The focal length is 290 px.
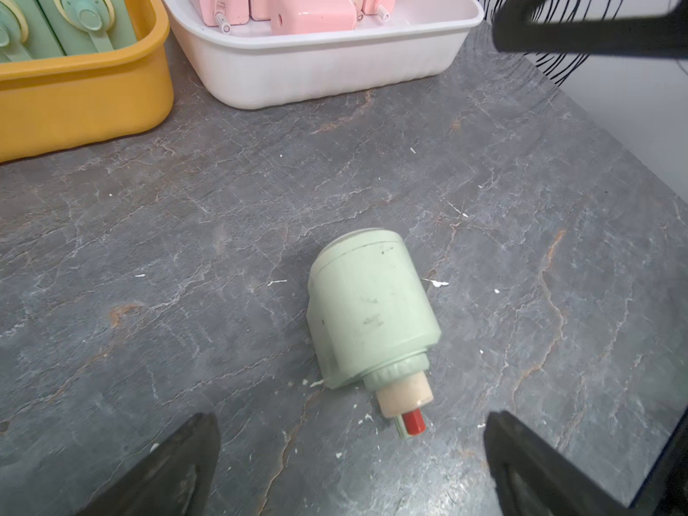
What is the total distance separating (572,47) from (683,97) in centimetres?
49.4

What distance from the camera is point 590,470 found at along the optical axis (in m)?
0.20

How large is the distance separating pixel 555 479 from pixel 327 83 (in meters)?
0.33

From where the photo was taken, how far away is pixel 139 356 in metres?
0.18

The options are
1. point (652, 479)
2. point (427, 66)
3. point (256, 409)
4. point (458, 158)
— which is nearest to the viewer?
point (256, 409)

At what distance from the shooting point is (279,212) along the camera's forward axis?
247 mm

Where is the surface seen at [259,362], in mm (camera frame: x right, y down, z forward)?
(-55, 65, 191)

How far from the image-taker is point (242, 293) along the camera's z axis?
209 millimetres

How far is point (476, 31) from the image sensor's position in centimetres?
49.1

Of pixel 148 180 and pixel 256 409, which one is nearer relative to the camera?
pixel 256 409

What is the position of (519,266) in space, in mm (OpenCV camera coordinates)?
(169, 8, 273)

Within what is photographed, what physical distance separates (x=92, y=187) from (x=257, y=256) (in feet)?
0.44

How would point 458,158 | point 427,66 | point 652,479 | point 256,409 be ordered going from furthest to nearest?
point 427,66 > point 458,158 > point 652,479 > point 256,409

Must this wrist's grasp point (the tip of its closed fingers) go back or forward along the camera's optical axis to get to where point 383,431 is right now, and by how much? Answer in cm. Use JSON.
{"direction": "forward", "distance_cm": 9.2}

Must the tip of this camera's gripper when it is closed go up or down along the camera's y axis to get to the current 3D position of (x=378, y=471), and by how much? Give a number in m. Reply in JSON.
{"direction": "down", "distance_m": 0.072}

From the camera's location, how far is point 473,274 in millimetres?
258

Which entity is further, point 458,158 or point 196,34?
point 458,158

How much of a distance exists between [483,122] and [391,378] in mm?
361

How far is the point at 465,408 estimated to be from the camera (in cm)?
20.3

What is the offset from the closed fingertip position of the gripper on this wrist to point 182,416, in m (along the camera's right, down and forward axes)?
(-0.097, 0.035, 0.075)

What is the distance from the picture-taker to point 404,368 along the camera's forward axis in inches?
5.07

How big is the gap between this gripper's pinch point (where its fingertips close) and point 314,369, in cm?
10.5

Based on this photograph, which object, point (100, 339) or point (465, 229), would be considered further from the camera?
point (465, 229)

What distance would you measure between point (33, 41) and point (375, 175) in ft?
0.91

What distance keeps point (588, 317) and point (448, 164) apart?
0.20 metres

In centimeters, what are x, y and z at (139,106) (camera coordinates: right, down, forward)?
(-15.8, -11.0, 22.8)

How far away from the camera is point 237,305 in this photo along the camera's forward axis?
8.07 inches
